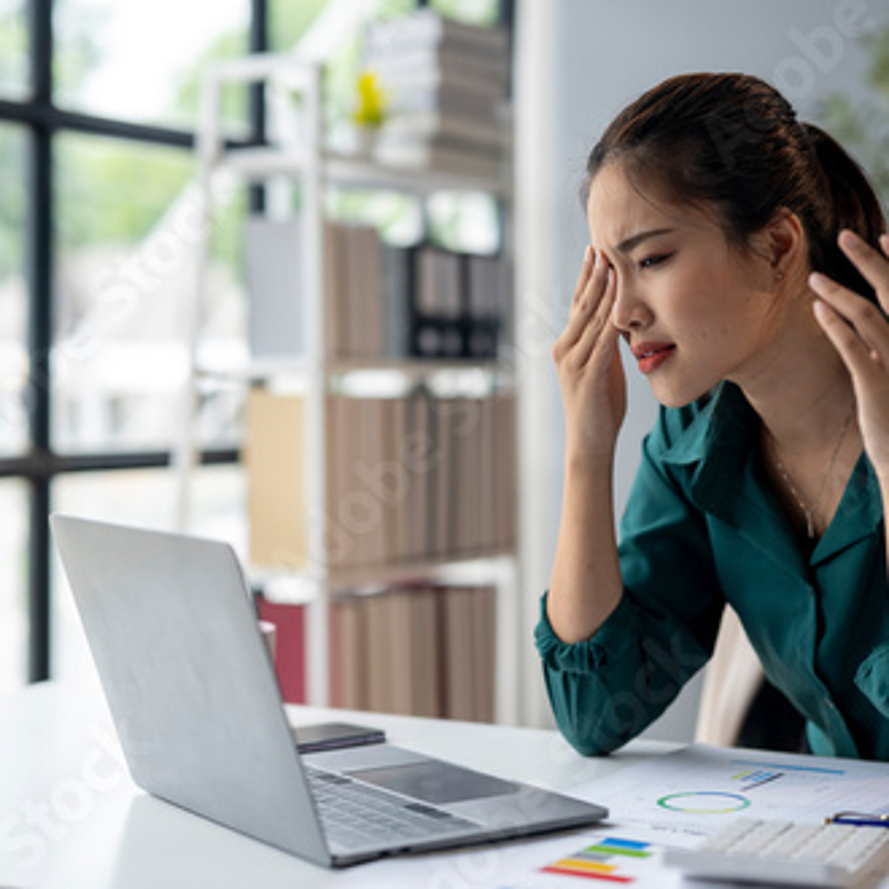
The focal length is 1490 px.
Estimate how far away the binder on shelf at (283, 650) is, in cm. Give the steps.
Edges: (260, 593), (292, 703)
Actual size ≈ 22.8 cm
Size in pixels = √((292 − 260)² + (703 − 593)²) = 115 px
Depth = focal length × actual size / size in pixels = 1490 × 22.8 / 115 = 295.4 cm
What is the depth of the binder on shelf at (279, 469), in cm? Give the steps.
Edges: (273, 393), (278, 569)
Actual size ≈ 34.7 cm
Size in pixels = √((278 − 273)² + (569 − 393)²) = 176 px
Depth = focal length × actual size / size in pixels = 1490 × 34.7 / 176 = 293.8 cm
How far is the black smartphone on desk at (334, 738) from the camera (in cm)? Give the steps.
Edges: (295, 743), (383, 731)
Actual size ≈ 8.2 cm
Size in pixels = √((383 − 295)² + (743 − 731)²) = 89 px
Depth = focal length × actual size / size in pixels = 1490 × 8.2 / 89 = 137.3 cm
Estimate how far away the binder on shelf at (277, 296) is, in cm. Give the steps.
Edges: (273, 219), (275, 358)
Actual size ≈ 27.1 cm
Size in pixels = √((275 − 273)² + (358 − 219)²) = 139 px
Depth = focal length × actual size / size in pixels = 1490 × 27.1 / 139 = 290.5 cm
